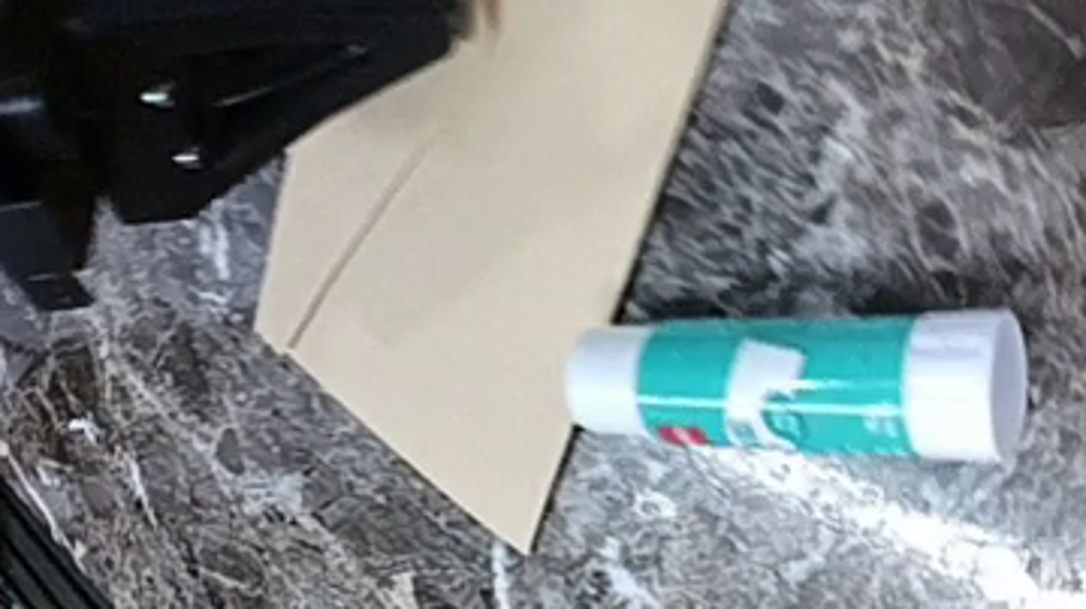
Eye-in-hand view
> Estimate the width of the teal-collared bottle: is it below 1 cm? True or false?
False
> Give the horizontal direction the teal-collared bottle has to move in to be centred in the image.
left
